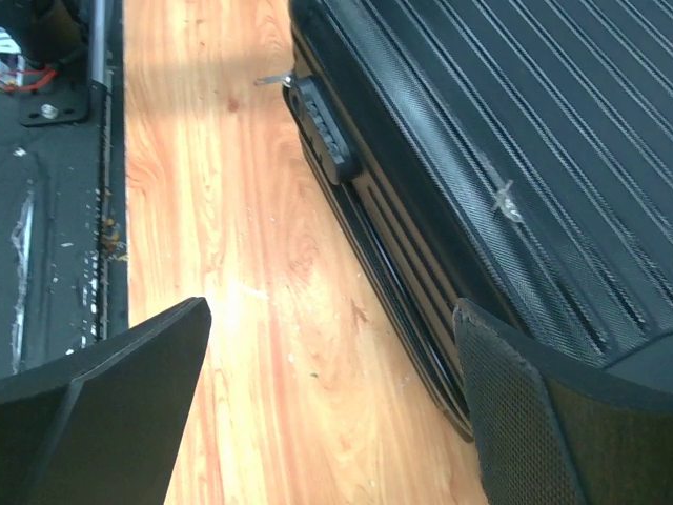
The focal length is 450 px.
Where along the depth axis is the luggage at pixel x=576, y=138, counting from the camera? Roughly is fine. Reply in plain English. 21cm from the camera.
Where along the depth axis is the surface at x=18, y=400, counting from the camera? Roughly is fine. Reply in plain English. 7cm from the camera.
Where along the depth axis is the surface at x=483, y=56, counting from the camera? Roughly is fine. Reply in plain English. 23cm from the camera.
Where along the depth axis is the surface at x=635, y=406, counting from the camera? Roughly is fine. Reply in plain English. 6cm from the camera.
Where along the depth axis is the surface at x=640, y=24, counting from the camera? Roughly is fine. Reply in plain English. 24cm from the camera.
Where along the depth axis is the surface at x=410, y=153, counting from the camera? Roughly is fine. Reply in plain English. 22cm from the camera.
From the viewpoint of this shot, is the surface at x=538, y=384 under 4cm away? nope
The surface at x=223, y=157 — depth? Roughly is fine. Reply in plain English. Roughly 47cm from the viewpoint.
